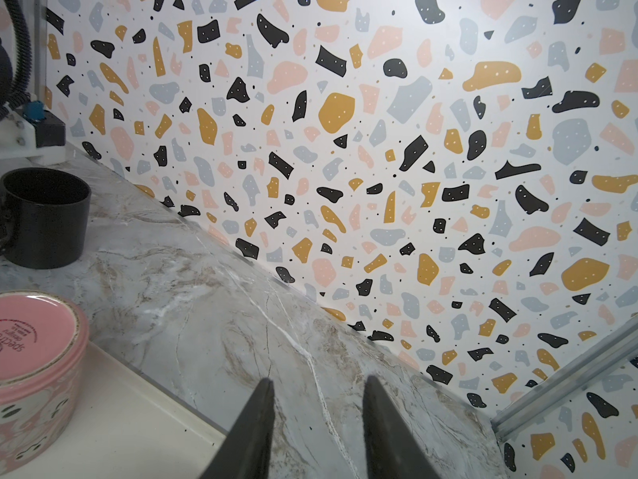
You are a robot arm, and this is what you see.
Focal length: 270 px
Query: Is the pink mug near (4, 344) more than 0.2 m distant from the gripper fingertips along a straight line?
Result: yep
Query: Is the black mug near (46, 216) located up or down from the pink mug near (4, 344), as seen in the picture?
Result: up
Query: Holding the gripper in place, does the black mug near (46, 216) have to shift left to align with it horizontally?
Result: nope
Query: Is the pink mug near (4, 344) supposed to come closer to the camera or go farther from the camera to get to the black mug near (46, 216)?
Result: farther
